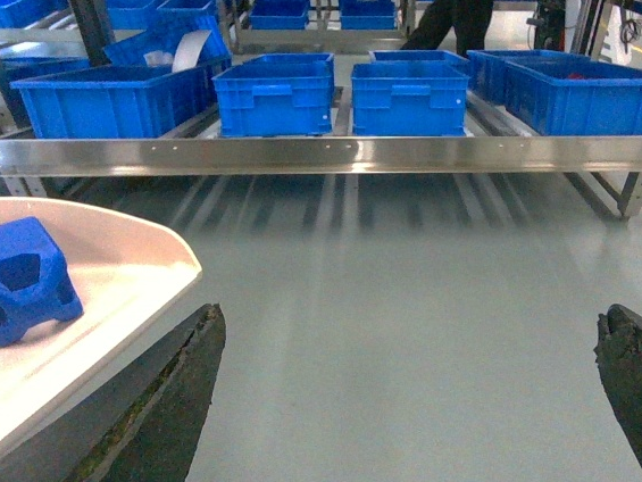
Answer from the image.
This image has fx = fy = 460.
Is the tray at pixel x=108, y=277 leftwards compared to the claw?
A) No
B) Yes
B
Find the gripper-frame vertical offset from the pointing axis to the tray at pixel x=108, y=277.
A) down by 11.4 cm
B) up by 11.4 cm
A
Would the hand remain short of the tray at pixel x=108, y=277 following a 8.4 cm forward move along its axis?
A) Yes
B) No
A
